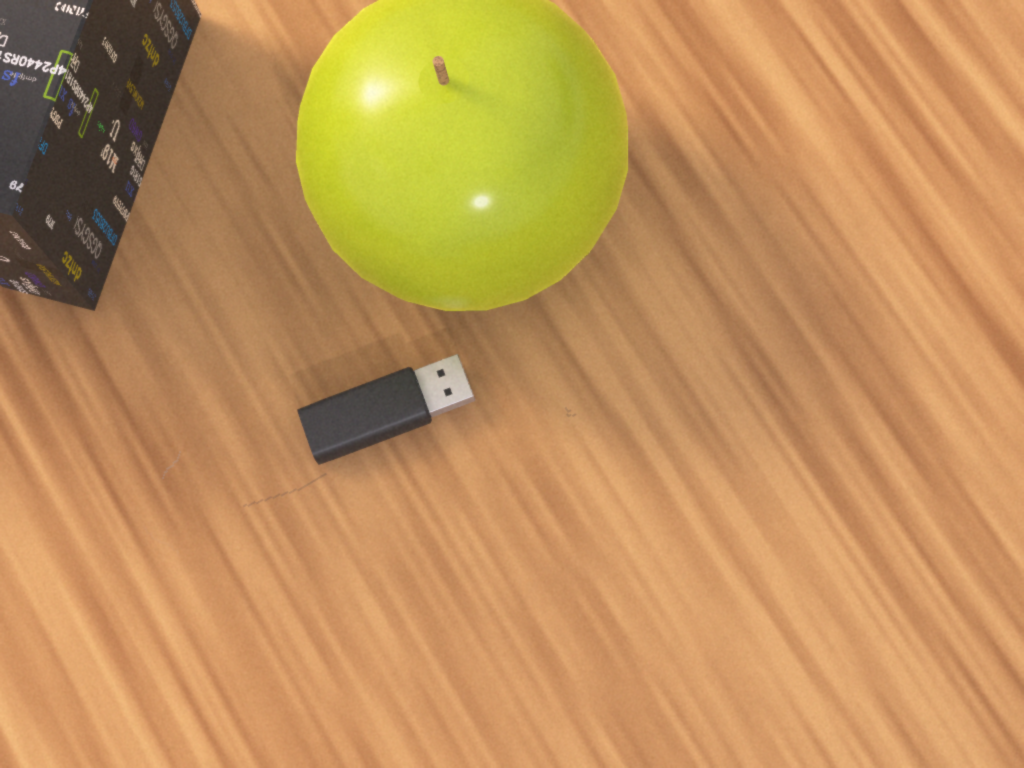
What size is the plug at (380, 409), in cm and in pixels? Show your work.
Physical size ≈ 4.3 cm
Endpoints: (306, 437), (466, 377)
Apparent size = √((466 − 306)² + (437 − 377)²) = 171 px
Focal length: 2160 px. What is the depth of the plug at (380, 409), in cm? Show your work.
Distance = focal length × physical size / apparent size = 2160 × 4.3 / 171 = 54.3 cm
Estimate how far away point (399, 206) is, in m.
0.49
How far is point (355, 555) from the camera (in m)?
0.54
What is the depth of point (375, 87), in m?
0.49
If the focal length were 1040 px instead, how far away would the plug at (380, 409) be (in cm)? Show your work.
Distance = focal length × physical size / apparent size = 1040 × 4.3 / 171 = 26.2 cm
